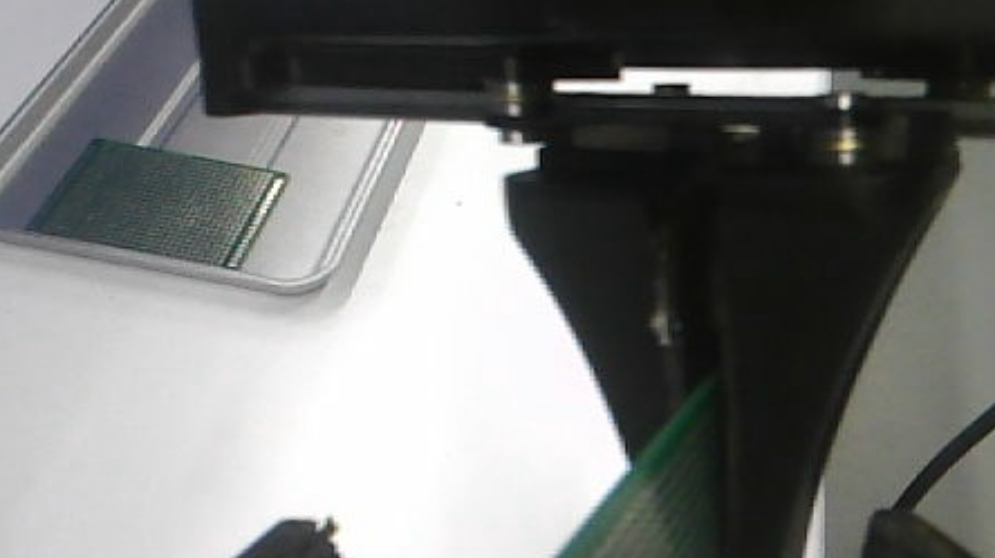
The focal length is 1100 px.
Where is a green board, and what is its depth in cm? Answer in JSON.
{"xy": [189, 207], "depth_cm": 42.5}
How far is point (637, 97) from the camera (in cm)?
13.2
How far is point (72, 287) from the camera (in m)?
0.40
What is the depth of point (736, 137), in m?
0.12
